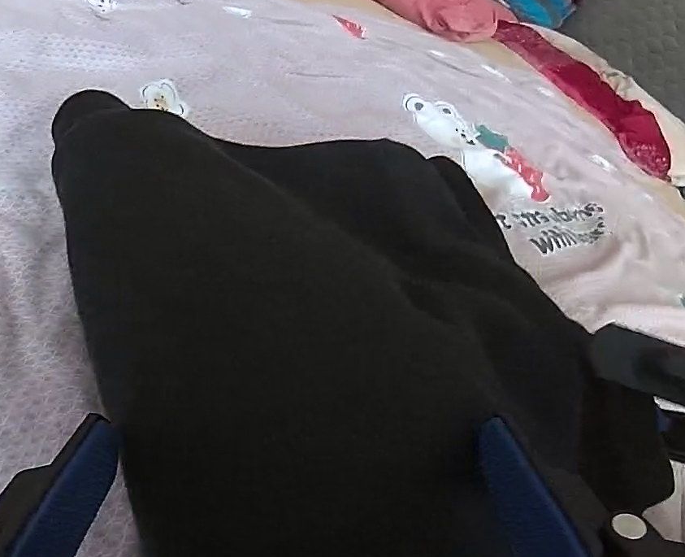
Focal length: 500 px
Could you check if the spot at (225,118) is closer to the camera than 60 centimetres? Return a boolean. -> True
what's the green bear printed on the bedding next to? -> the bear is white; it's by some lettering
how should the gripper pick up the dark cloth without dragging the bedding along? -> Pinch a raised fold or edge of the dark cloth lightly and lift straight up before moving sideways.
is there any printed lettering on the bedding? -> Yes, there's some dark lettering on the bedding to the right of the cloth.
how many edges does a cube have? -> A cube has 12 edges.
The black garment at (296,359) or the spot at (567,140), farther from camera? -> The spot at (567,140)
